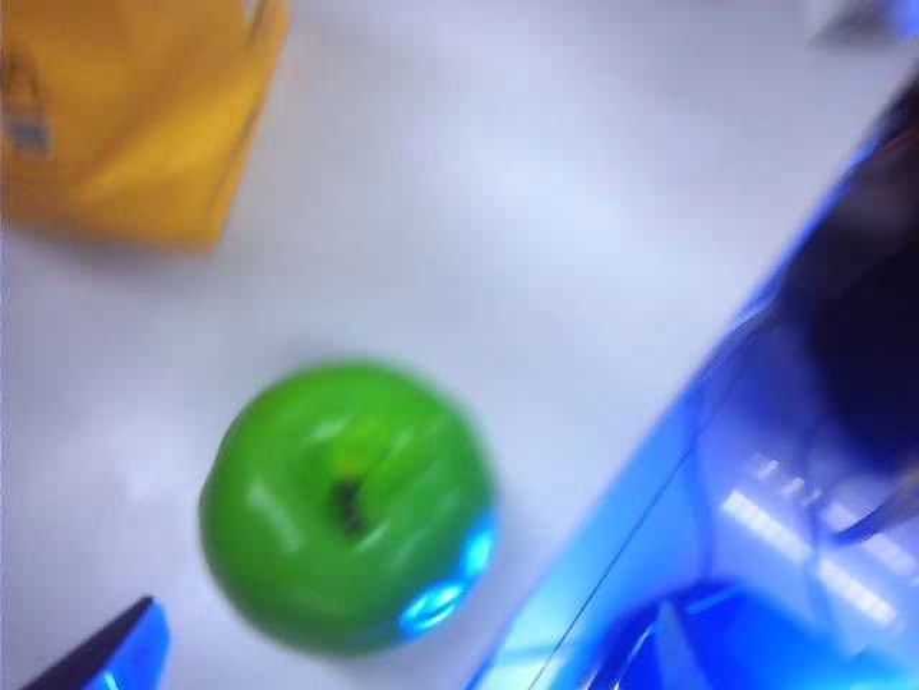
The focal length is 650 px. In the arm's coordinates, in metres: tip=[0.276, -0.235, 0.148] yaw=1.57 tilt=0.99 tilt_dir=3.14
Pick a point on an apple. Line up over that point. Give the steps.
Apple: pixel (345, 503)
Spot straight below the gripper: (432, 654)
Offset right in the image ≈ -0.020 m
Offset up in the image ≈ 0.028 m
Image right, in the arm's axes = (cos(yaw), sin(yaw)) = (cos(1.57), sin(1.57)) = (0.001, 1.000)
Image up, in the arm's axes = (-sin(yaw), cos(yaw)) = (-1.000, 0.001)
Move = offset right × image right + offset up × image up = -0.020 × (0.001, 1.000) + 0.028 × (-1.000, 0.001) = (-0.028, -0.020) m
Target = tip + move = (0.276, -0.235) + (-0.028, -0.020) = (0.248, -0.255) m
Length of the move = √((-0.028)² + (-0.020)²) = 0.034 m
Lined up to begin with (within 0.02 m)? 0.034 ≥ 0.02, so no
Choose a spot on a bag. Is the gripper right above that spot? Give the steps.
Bag: pixel (129, 115)
Spot straight below the gripper: (432, 654)
Offset right in the image ≈ -0.098 m
Offset up in the image ≈ 0.143 m
Image right, in the arm's axes = (cos(yaw), sin(yaw)) = (cos(1.57), sin(1.57)) = (0.001, 1.000)
Image up, in the arm's axes = (-sin(yaw), cos(yaw)) = (-1.000, 0.001)
Move = offset right × image right + offset up × image up = -0.098 × (0.001, 1.000) + 0.143 × (-1.000, 0.001) = (-0.143, -0.098) m
Target = tip + move = (0.276, -0.235) + (-0.143, -0.098) = (0.133, -0.333) m
Length of the move = √((-0.143)² + (-0.098)²) = 0.173 m
Lined up (within 0.02 m)? 0.173 ≥ 0.02, so no
